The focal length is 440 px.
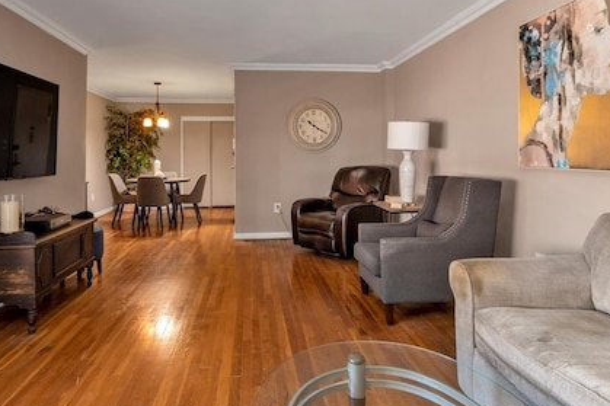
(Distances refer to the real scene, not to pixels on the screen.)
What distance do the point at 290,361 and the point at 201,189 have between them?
18.2 feet

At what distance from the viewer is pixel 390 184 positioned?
5.49m

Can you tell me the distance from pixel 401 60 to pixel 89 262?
3965mm

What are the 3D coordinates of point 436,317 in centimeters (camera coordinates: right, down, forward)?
(90, 78, 314)

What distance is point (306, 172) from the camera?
19.0 feet

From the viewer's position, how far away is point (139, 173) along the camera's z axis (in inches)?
330

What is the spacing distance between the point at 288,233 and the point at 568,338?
14.3 feet

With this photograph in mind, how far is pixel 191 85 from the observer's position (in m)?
6.93

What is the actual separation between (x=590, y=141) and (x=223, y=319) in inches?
97.2

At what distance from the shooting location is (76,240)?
3452 millimetres

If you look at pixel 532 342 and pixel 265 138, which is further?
pixel 265 138

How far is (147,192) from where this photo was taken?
6.15 meters

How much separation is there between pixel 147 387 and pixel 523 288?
181cm

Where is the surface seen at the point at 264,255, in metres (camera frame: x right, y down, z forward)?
(-0.46, 0.57, 4.96)

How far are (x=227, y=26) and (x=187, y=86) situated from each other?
347 centimetres

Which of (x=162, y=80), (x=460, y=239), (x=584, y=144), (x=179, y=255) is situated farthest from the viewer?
(x=162, y=80)

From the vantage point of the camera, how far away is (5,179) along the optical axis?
293 centimetres

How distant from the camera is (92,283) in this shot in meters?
3.88

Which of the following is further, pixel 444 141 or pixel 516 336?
pixel 444 141

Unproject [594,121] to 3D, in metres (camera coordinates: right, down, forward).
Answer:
(1.53, -0.44, 2.35)

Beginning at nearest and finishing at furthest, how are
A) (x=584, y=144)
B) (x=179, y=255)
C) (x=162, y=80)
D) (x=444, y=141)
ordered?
(x=584, y=144) < (x=444, y=141) < (x=179, y=255) < (x=162, y=80)

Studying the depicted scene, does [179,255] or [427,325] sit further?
[179,255]

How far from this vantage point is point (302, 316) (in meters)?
3.14
